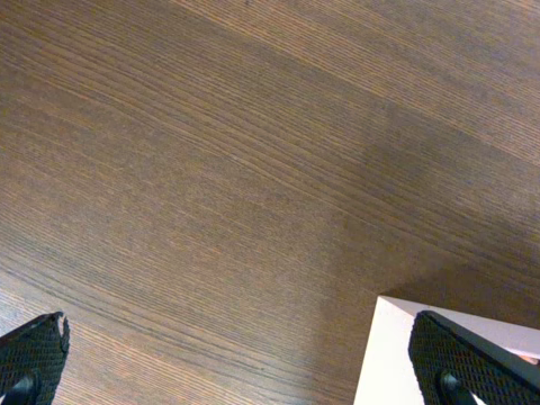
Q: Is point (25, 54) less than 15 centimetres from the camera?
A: no
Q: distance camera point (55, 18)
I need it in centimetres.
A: Close to 29.9 centimetres.
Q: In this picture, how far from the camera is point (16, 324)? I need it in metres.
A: Around 0.290 metres.
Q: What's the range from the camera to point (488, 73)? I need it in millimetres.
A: About 332 millimetres.
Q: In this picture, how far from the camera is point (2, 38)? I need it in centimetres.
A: Close to 29.5 centimetres.
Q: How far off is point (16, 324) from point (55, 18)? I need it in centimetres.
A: Around 26.4 centimetres.
